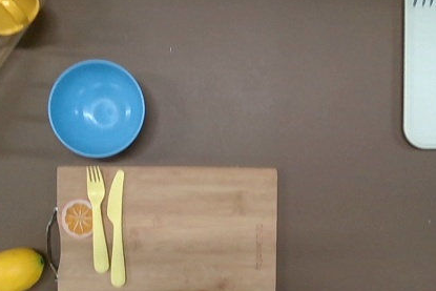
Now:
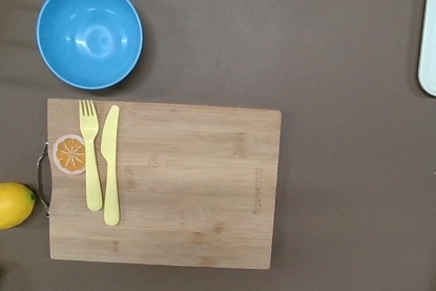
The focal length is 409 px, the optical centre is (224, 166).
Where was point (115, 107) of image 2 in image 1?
[120, 172]
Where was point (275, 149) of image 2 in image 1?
[273, 205]
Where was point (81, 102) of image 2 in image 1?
[88, 169]
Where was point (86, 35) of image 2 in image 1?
[93, 108]
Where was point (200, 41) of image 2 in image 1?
[197, 108]
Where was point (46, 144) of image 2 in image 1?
[55, 210]
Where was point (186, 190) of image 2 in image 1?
[189, 249]
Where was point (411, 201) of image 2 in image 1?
[409, 250]
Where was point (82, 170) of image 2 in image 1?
[89, 233]
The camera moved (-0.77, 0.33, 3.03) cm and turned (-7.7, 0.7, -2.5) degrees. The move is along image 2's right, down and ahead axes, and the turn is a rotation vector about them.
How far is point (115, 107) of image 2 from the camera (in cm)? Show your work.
In image 1: (120, 172)
Lens distortion: small
Without the rotation = (120, 172) rotated by (7.7, -0.7, 2.5) degrees = (115, 112)
Disparity in y = 112 - 107 = 5 px, too small to triangulate
Depth ≈ 57.1 cm
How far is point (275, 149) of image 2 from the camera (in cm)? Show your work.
In image 1: (273, 205)
Lens distortion: small
Without the rotation = (273, 205) rotated by (7.7, -0.7, 2.5) degrees = (267, 152)
Disparity in x = 267 - 275 = -8 px, too small to triangulate
Depth ≈ 58.6 cm
